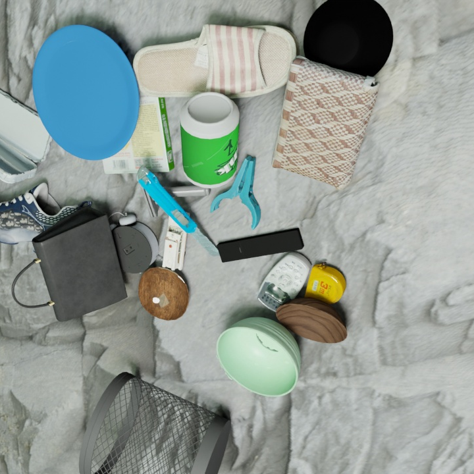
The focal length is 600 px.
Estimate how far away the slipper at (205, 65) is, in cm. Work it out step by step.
Edge pixels: (133, 59), (292, 61)
Actual span across the line of sight ≈ 24.1 cm
Span in the image = √((292 - 133)² + (61 - 59)²) = 159 px
Distance from the camera = focal length · actual span / span in the image = 600 · 24.1 / 159 = 90.9 cm
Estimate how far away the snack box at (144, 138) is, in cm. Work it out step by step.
Edge pixels: (155, 97), (155, 172)
Actual span across the line of sight ≈ 12.9 cm
Span in the image = 172 - 97 = 75 px
Distance from the camera = focal length · actual span / span in the image = 600 · 12.9 / 75 = 103.2 cm
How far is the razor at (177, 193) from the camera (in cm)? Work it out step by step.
Edge pixels: (151, 214), (211, 189)
Actual span across the line of sight ≈ 11.1 cm
Span in the image = √((211 - 151)² + (214 - 189)²) = 65 px
Distance from the camera = focal length · actual span / span in the image = 600 · 11.1 / 65 = 102.5 cm
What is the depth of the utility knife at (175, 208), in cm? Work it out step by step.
Edge pixels: (139, 168), (215, 255)
Actual span across the line of sight ≈ 19.7 cm
Span in the image = √((215 - 139)² + (255 - 168)²) = 116 px
Distance from the camera = focal length · actual span / span in the image = 600 · 19.7 / 116 = 101.9 cm
